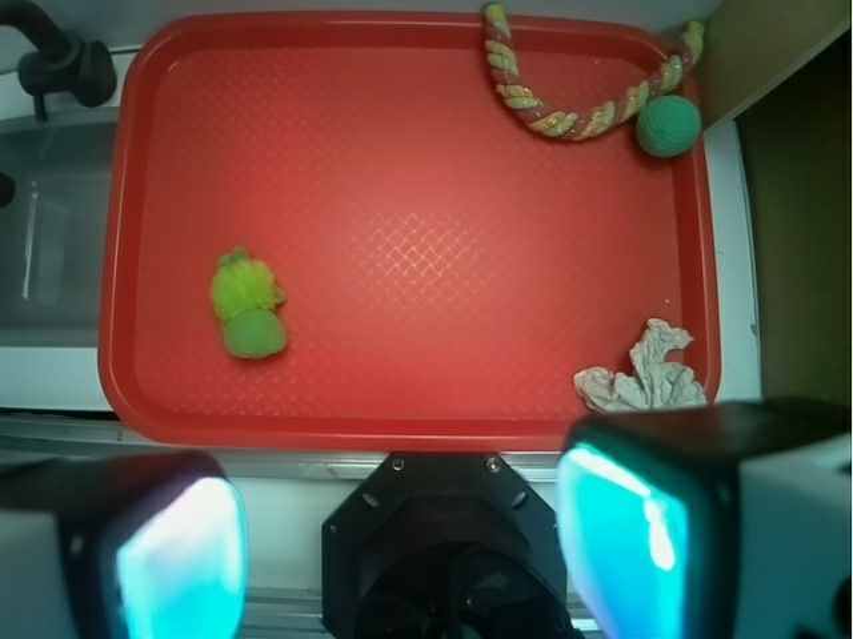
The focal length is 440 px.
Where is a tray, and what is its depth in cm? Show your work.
Location: (401, 426)
Opposite edges: (107, 232), (711, 232)
Apparent size = 711 - 107 = 604 px
Physical size ≈ 41.4 cm
Depth = focal length · physical size / apparent size = 440 · 41.4 / 604 = 30.2 cm
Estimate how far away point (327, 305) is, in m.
0.298
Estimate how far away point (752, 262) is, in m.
0.312
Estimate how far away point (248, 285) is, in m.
0.274
